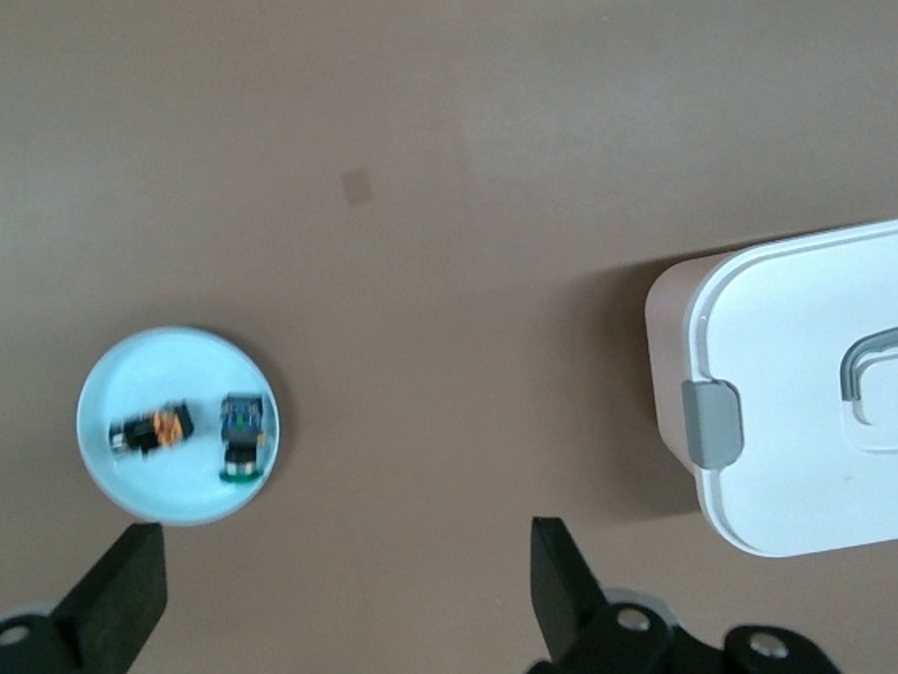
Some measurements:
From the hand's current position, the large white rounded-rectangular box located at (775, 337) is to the right.
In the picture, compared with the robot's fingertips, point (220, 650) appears lower.
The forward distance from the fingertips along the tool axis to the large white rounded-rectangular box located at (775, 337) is 264 mm.
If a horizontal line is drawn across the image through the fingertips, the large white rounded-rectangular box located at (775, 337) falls above it.
